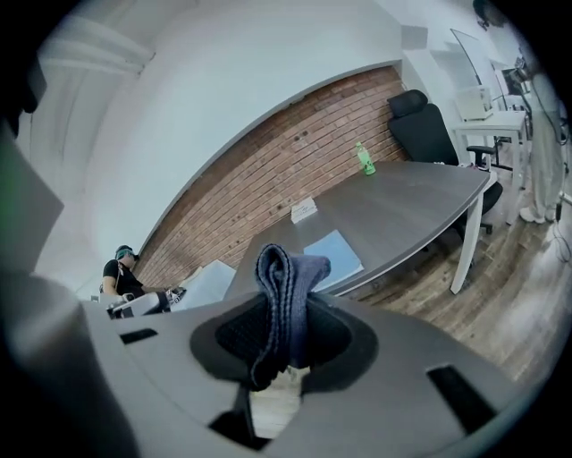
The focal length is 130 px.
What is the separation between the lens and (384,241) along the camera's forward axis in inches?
12.85

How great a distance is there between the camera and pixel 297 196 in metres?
1.008

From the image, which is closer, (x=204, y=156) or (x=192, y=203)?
(x=204, y=156)

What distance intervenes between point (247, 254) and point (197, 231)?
0.663 meters

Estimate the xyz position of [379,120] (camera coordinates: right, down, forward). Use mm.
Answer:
(721, -801, 733)

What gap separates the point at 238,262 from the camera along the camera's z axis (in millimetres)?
1278

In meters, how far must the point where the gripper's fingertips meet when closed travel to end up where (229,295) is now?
0.596

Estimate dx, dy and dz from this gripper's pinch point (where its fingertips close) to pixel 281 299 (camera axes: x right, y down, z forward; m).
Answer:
(0.006, -0.001, -0.017)

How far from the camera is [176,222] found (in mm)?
1149

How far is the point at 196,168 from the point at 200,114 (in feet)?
1.232

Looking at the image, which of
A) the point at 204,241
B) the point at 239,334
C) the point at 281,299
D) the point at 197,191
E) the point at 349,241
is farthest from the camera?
the point at 204,241

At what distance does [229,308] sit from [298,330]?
5.4 cm

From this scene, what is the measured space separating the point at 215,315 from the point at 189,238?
1.488 meters

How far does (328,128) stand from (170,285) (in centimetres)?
267.5

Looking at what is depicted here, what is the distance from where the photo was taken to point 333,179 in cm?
94.2

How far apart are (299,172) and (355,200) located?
1.600 feet

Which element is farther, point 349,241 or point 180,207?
point 180,207

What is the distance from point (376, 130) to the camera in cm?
76.7

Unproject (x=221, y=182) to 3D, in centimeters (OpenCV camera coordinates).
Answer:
(-50.1, -34.5, 99.1)

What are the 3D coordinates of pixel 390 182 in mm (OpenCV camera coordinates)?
(513, -214, 536)

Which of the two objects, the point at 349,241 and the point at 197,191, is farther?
the point at 197,191

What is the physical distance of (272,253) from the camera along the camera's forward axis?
0.105 metres

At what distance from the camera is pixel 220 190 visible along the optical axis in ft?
3.329

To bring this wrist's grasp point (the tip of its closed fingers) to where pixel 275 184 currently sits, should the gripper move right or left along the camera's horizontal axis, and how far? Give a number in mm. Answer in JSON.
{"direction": "left", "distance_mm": 55}

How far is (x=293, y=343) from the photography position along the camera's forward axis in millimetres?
84

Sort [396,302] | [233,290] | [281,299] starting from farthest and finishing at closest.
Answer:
1. [396,302]
2. [233,290]
3. [281,299]

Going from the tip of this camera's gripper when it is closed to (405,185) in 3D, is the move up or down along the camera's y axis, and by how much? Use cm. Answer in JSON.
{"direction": "up", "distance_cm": 22.4}
